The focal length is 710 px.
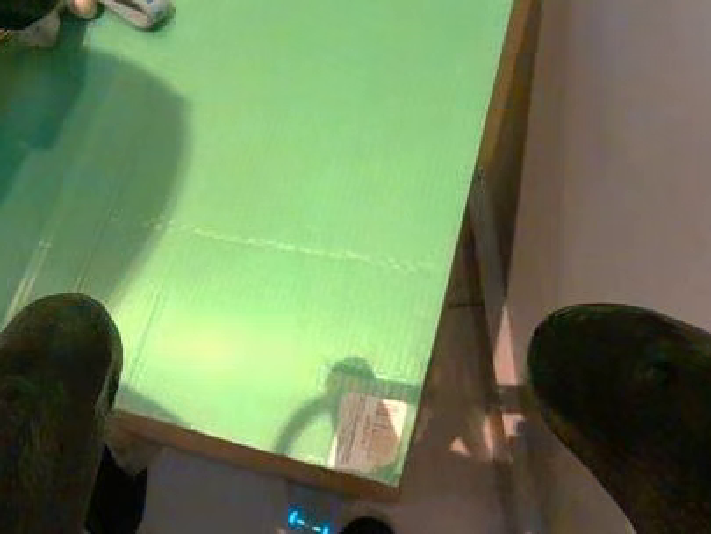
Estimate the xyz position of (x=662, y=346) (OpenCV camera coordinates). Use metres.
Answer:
(0.034, 0.009, 0.081)

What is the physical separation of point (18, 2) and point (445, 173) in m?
0.194

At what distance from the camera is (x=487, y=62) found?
11.42 inches

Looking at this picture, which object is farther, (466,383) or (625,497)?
(466,383)

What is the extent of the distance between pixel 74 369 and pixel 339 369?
17.4 cm

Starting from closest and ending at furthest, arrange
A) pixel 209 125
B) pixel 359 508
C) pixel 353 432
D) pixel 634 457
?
pixel 634 457, pixel 353 432, pixel 209 125, pixel 359 508

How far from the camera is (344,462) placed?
0.773 feet

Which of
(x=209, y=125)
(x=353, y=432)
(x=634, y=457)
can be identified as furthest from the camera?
(x=209, y=125)

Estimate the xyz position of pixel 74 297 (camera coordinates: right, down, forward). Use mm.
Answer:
(-37, 4, 91)

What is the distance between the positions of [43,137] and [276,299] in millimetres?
129

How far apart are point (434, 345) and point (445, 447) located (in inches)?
19.91

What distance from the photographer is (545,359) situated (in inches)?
3.88

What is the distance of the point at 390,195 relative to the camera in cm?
27.1

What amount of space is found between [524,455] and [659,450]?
594 mm

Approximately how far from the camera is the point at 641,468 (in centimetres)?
8.2

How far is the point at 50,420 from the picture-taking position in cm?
7.0

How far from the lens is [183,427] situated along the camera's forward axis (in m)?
0.245

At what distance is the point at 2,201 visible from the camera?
0.935 ft

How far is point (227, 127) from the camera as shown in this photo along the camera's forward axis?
0.288 meters

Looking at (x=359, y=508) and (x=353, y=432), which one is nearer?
(x=353, y=432)

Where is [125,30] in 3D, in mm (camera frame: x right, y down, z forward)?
(-102, -105, 313)

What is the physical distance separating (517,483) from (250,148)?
46.1cm

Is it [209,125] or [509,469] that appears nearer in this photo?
[209,125]
